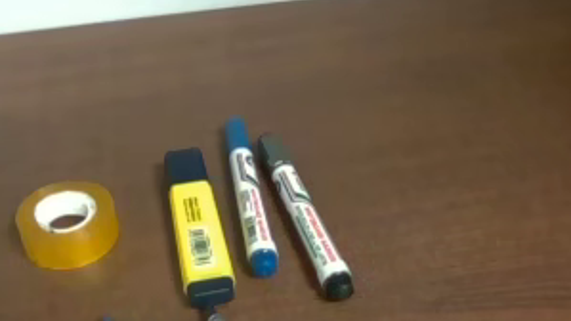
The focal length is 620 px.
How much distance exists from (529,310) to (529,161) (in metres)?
0.13

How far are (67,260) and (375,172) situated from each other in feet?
0.63

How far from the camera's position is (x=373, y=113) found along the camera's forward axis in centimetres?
45.6

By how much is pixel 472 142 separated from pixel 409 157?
0.05m

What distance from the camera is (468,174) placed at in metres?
0.40

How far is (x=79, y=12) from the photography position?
1.899ft

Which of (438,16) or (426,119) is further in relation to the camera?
(438,16)

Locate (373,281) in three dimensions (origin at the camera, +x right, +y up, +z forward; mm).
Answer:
(45, -62, 324)

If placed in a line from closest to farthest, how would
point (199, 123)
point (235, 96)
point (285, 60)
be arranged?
point (199, 123) < point (235, 96) < point (285, 60)

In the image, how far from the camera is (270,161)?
1.265 feet

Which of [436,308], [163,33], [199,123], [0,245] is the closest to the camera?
[436,308]

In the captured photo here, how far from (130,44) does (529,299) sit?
38.9 centimetres

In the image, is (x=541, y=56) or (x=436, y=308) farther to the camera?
(x=541, y=56)

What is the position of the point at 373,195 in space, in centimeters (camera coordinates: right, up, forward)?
(5.3, -2.1, 38.0)

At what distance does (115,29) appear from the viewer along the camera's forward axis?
57.4cm

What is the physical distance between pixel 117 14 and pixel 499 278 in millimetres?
429

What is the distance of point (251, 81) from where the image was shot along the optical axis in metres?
0.49

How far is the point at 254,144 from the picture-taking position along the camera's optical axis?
16.65 inches

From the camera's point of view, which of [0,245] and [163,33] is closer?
[0,245]

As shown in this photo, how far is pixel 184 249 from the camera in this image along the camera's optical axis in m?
0.32

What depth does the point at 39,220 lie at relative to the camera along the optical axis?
1.093ft

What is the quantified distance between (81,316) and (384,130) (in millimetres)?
238

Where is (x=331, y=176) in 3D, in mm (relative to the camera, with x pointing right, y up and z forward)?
(28, -10, 396)
